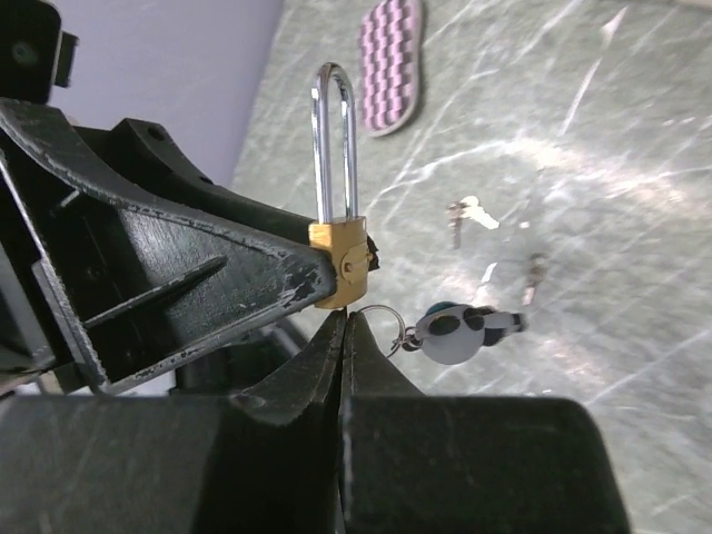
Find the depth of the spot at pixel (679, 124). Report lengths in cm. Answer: 29.6
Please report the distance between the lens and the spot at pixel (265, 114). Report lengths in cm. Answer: 68.6
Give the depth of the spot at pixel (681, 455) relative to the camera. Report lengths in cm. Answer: 28.6
